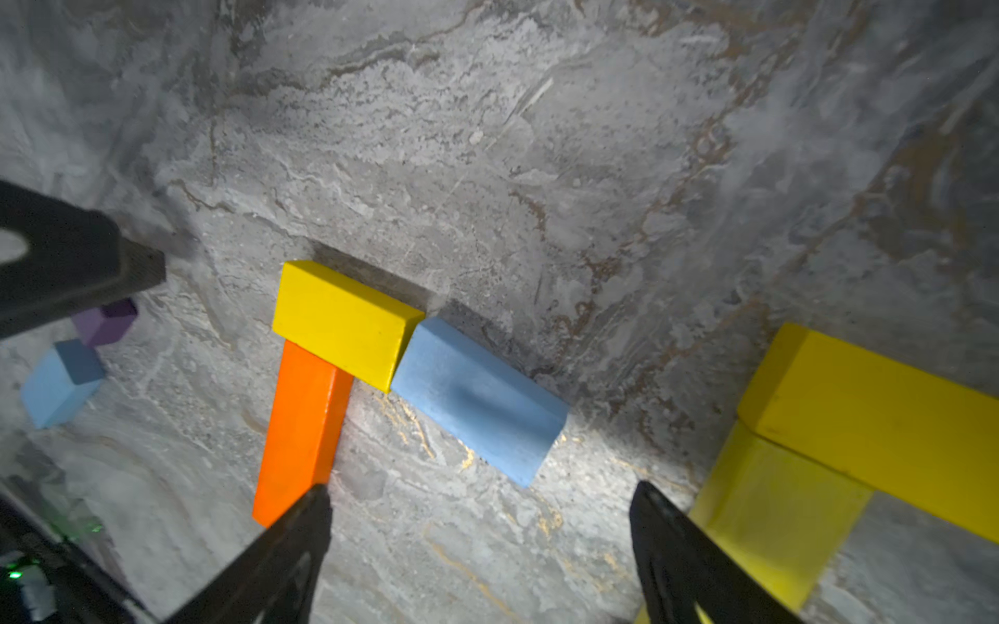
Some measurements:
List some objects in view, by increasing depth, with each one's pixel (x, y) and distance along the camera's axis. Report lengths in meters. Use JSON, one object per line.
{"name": "yellow block", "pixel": [780, 514], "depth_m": 0.097}
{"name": "blue block", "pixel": [512, 423], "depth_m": 0.118}
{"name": "yellow block", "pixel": [364, 332], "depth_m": 0.133}
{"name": "orange block", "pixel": [311, 397], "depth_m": 0.147}
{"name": "purple block", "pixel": [106, 324], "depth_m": 0.189}

